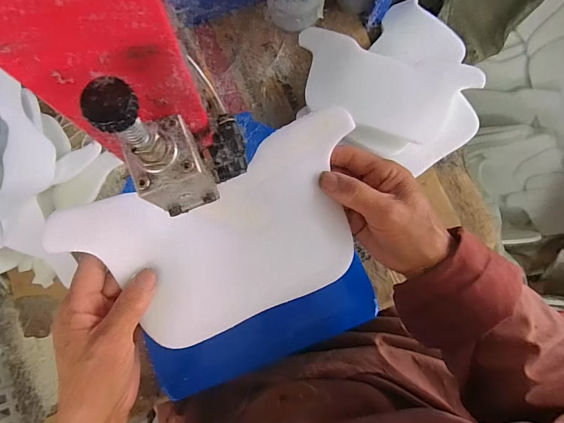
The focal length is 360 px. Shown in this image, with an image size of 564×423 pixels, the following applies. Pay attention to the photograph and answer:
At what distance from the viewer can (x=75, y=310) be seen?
10.31 inches

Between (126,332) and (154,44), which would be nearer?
(154,44)

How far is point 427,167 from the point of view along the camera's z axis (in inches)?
19.86

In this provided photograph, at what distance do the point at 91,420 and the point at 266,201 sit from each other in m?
0.205

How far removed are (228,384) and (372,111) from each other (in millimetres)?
437

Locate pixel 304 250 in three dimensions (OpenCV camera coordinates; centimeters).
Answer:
(1.9, 3.3, 30.5)

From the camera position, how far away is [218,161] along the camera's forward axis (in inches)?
8.27

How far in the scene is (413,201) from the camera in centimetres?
29.7

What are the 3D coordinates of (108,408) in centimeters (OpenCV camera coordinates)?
(-12.4, 14.1, 25.0)

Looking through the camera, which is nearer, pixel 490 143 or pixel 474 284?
pixel 474 284

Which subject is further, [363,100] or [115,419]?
[363,100]

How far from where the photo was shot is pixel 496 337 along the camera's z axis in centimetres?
30.3

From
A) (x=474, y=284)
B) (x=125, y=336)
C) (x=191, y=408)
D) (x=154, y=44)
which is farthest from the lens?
(x=191, y=408)

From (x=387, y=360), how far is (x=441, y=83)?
0.372 m

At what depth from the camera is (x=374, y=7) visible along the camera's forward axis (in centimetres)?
51.2

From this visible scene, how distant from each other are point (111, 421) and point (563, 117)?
0.997 metres

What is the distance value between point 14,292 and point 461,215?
2.008ft

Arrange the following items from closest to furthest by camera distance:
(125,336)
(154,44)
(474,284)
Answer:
1. (154,44)
2. (125,336)
3. (474,284)

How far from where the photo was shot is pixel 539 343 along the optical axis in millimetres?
296

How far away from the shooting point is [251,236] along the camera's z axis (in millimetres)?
304

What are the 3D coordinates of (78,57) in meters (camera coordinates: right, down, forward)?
(-0.071, -0.054, 0.122)

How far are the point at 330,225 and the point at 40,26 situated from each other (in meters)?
0.242

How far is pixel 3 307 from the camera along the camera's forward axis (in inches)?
18.16
